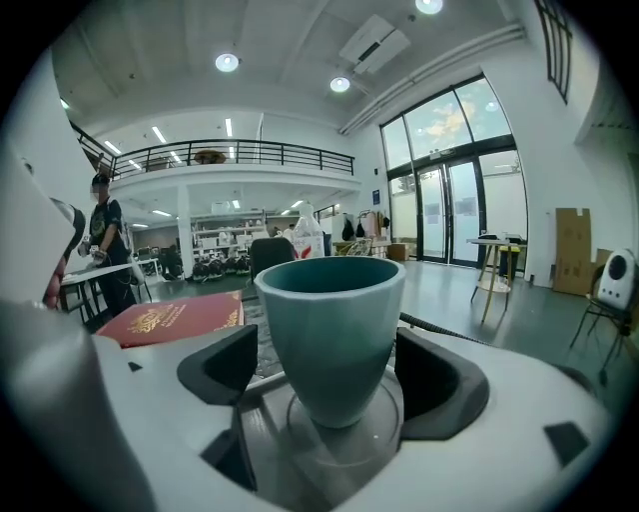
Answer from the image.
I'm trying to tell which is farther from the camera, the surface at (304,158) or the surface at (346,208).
surface at (346,208)

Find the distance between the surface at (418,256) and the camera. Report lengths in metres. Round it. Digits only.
3.5

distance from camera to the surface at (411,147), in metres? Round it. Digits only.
3.2

